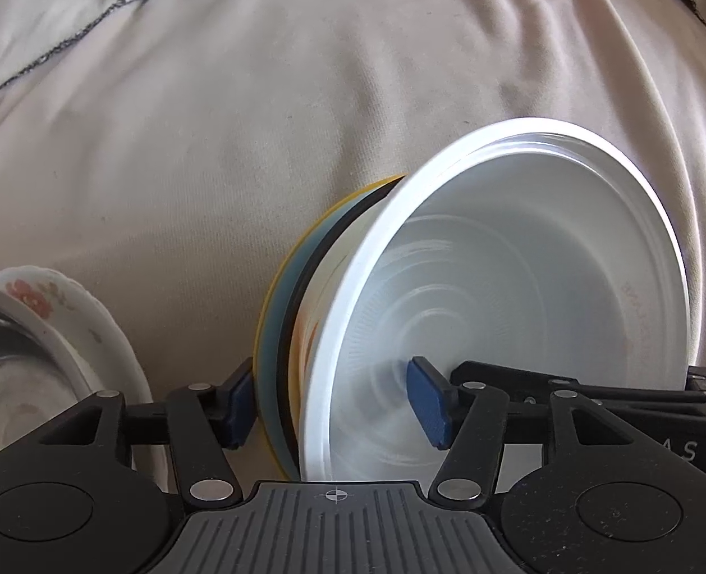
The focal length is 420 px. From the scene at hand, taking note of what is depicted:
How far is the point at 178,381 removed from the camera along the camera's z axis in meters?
0.205

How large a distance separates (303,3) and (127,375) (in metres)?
0.286

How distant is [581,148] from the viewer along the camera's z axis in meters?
0.106

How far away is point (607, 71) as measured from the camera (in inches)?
10.50

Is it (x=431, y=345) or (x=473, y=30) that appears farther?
(x=473, y=30)

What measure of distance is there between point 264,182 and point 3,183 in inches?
8.36

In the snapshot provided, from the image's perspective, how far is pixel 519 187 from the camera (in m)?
0.126

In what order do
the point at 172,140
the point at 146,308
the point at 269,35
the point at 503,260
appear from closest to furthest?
the point at 503,260, the point at 146,308, the point at 172,140, the point at 269,35

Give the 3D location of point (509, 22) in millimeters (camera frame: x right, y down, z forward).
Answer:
(128, -208, 270)

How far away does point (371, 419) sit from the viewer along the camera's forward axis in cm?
14.2

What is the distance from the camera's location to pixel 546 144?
10.7cm

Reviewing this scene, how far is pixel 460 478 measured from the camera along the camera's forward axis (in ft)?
0.211

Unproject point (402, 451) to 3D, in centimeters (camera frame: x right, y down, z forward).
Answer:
(1.9, 6.1, 14.8)

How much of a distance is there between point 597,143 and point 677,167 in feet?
0.751

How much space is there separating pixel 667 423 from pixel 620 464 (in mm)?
57

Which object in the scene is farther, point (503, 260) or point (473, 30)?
point (473, 30)

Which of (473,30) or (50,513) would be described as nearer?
(50,513)

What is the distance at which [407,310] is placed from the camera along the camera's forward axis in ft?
0.493

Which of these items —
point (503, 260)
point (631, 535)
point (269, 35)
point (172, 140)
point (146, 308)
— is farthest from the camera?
point (269, 35)

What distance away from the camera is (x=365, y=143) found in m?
0.239

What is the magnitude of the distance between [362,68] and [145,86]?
0.154 metres

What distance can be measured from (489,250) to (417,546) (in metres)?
0.115

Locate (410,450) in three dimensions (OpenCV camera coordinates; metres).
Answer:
(0.022, 0.061, 0.149)
